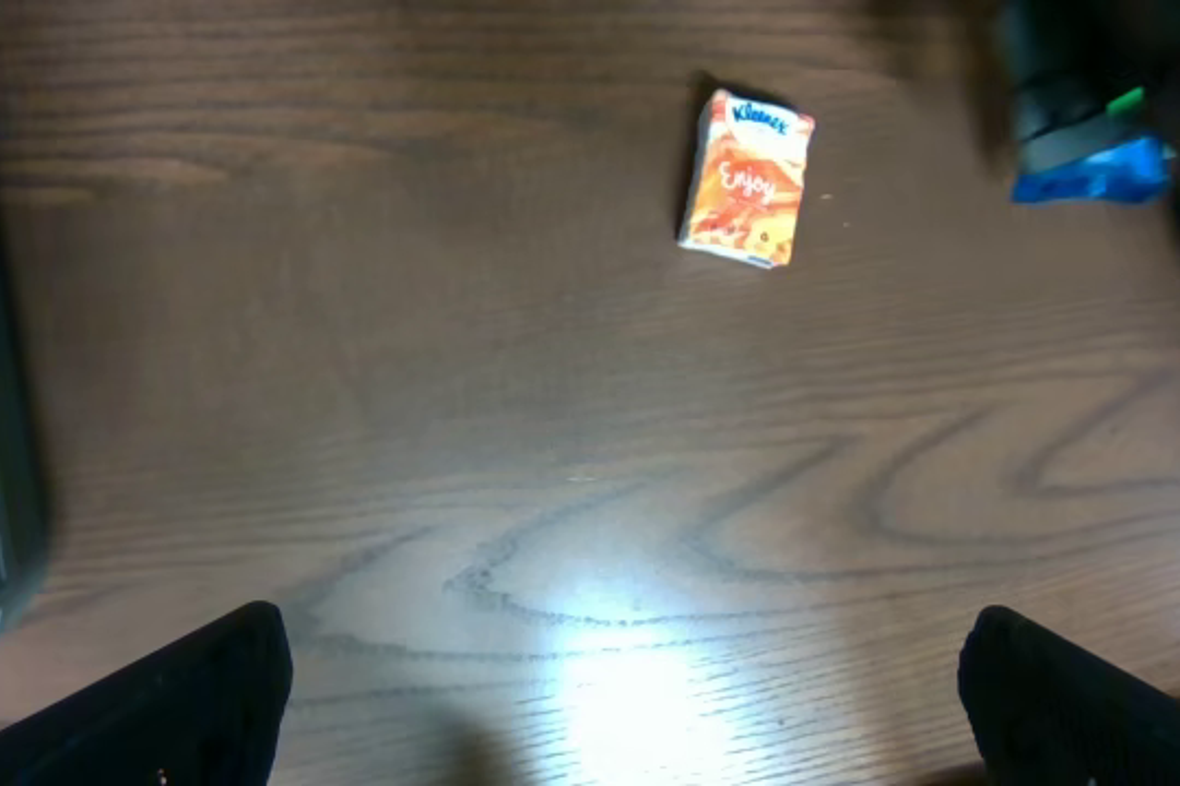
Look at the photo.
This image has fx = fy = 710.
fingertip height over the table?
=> To bring its tips level with the table, the hand must descend 0.265 meters.
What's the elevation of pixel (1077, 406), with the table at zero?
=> Pixel (1077, 406) is 0.000 meters above the table.
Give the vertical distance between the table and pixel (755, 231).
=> Pixel (755, 231) is 0.030 meters above the table.
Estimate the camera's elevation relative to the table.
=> The camera is 0.358 meters above the table.
